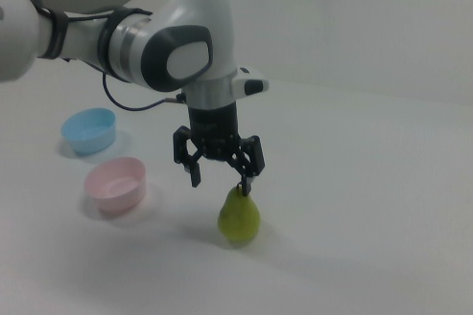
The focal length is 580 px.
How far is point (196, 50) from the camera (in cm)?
76.7
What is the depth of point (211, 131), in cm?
87.3
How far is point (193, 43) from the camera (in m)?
0.760
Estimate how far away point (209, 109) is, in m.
0.878
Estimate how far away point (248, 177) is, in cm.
92.0
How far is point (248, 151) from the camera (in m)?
0.891
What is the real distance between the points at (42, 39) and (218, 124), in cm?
27.9
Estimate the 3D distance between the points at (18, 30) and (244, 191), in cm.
46.5
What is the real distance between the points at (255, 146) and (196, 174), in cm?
13.2
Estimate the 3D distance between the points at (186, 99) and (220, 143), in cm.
9.6
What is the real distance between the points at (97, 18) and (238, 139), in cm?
27.9
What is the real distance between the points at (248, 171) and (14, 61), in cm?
42.7
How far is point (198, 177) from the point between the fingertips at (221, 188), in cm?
4.5
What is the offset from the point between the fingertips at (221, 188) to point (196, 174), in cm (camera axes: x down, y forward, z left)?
-2.1, 0.7, 4.2
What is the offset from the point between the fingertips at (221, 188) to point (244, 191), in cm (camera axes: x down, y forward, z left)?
0.2, -3.1, -3.8
